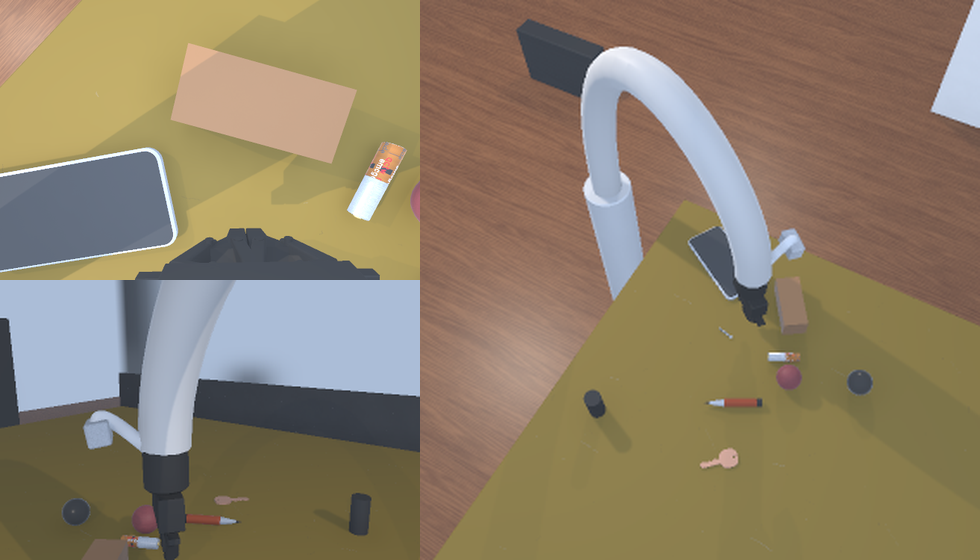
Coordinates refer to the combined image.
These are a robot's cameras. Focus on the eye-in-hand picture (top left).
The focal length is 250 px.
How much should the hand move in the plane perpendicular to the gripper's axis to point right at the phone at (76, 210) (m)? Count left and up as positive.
[0.114, 0.009]
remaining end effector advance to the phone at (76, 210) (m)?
0.018
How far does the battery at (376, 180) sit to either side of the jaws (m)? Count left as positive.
-0.082
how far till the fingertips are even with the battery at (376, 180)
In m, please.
0.010
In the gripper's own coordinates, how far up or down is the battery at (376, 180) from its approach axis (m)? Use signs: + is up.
0.032
